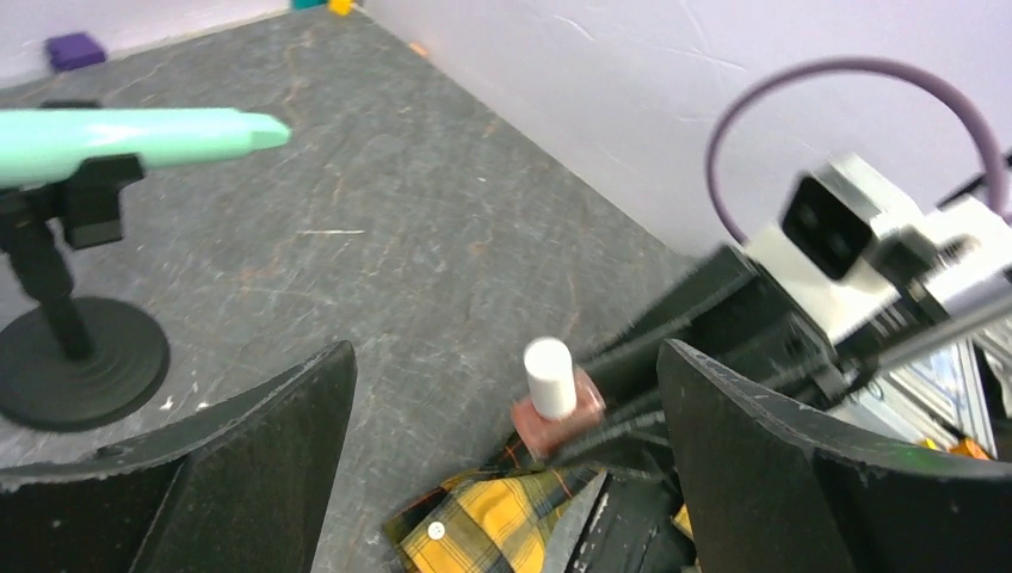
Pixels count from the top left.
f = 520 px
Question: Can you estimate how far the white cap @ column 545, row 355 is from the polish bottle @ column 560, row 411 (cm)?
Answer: 2.7 cm

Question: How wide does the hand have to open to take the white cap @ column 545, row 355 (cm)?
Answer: 1.6 cm

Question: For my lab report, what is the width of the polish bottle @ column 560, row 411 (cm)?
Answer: 3.4 cm

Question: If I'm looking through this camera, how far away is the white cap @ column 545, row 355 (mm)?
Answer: 177 mm

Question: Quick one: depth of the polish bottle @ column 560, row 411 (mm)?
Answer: 190 mm

